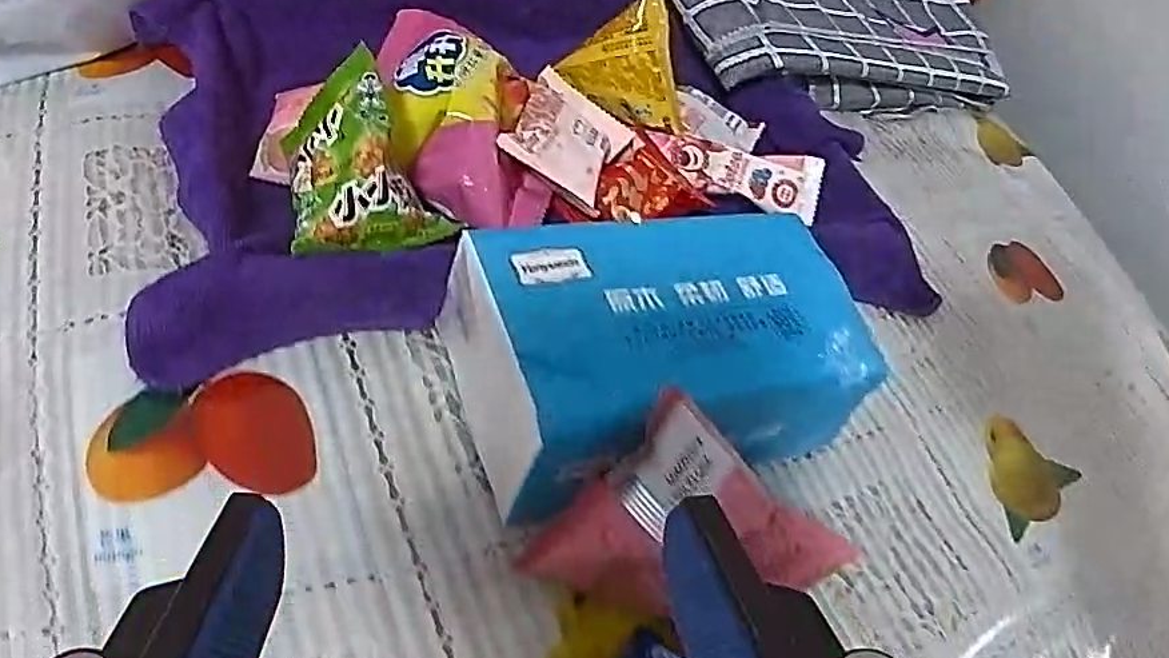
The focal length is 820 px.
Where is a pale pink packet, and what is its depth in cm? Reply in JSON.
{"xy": [602, 546], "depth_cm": 24.0}
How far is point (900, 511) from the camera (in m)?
0.316
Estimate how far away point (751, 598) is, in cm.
9.0
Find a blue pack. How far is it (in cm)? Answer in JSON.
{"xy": [565, 330], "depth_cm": 26.6}
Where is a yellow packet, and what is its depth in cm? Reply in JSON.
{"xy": [623, 64], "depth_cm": 39.1}
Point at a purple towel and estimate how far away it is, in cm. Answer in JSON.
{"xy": [254, 40], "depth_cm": 40.7}
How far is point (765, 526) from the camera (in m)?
0.243
